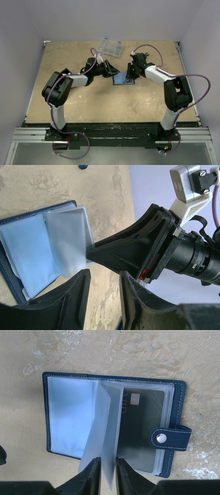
| fingertip-to-chip at (x=135, y=399) lateral offset | Right 3 cm |
| fingertips to the chip at (x=135, y=399) along approach axis | 6 cm |
